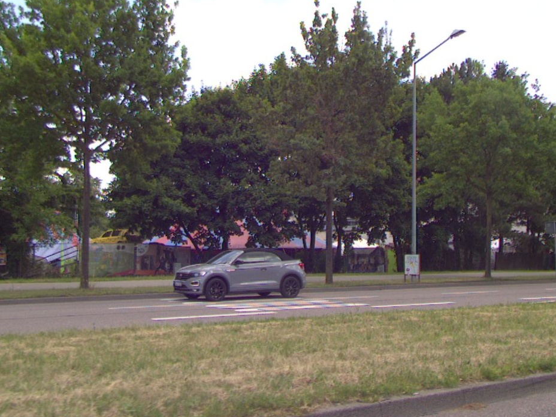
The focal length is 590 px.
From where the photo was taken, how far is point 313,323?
881 centimetres

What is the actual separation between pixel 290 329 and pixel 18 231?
21.2 m

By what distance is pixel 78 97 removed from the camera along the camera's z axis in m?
17.2

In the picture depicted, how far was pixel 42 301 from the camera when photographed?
15.4 metres

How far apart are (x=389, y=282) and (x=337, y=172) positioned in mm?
4797

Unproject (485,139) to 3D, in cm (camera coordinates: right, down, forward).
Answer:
(962, -303, 2827)

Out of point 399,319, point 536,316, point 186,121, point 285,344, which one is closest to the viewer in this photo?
point 285,344

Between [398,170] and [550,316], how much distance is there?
26742 mm

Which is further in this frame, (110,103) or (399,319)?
(110,103)

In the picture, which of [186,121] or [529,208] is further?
[529,208]

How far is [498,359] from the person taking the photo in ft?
20.0

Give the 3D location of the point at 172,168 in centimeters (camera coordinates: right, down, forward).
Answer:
(-582, -213, 3237)

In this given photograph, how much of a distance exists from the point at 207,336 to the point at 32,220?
72.6 feet

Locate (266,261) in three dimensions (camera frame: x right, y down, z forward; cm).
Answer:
(-36, 156, 1799)

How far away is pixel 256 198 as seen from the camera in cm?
3132

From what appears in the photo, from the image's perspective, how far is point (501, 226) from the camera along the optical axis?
43828 mm

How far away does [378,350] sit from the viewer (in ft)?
21.0

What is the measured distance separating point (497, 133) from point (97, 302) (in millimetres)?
19574

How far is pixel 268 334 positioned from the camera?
780 centimetres

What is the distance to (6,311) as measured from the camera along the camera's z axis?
41.1 ft

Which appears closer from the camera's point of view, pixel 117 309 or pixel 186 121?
pixel 117 309

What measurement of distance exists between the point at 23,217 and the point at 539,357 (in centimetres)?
2468

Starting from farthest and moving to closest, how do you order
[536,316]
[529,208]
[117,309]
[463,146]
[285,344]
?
[529,208] > [463,146] > [117,309] > [536,316] > [285,344]
